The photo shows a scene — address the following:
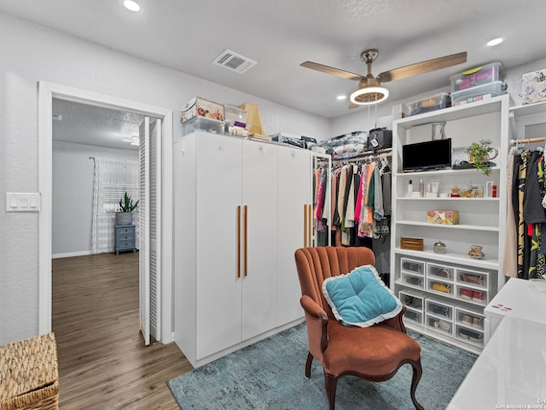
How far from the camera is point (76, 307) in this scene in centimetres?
325

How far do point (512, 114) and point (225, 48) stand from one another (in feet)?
8.14

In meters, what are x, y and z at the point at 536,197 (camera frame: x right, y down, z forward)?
(1.99, -0.06, 2.05)

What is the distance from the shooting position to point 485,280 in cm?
235

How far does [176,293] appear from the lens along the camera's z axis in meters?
2.45

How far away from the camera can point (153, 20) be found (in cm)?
189

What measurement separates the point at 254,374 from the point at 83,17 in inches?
112

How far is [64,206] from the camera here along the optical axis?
19.3 feet

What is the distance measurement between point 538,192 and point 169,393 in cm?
307

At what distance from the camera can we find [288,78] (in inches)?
110

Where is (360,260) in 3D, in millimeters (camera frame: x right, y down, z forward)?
(700, 448, 2165)

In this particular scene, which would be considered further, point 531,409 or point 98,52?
point 98,52

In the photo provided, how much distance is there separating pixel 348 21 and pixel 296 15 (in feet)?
1.24

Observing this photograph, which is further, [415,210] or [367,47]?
[415,210]

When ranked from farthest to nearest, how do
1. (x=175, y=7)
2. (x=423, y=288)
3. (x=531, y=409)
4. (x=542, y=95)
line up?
(x=423, y=288) > (x=542, y=95) > (x=175, y=7) > (x=531, y=409)

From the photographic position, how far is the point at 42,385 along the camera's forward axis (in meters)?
1.06

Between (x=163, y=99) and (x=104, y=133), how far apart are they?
3.45 metres

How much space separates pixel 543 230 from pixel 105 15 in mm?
3545

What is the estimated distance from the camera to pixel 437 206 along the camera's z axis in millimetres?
2906

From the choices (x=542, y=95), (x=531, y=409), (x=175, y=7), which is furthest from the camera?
(x=542, y=95)

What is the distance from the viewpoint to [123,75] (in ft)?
7.51

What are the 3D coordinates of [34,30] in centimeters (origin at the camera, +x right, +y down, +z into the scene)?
(-172, -125, 191)
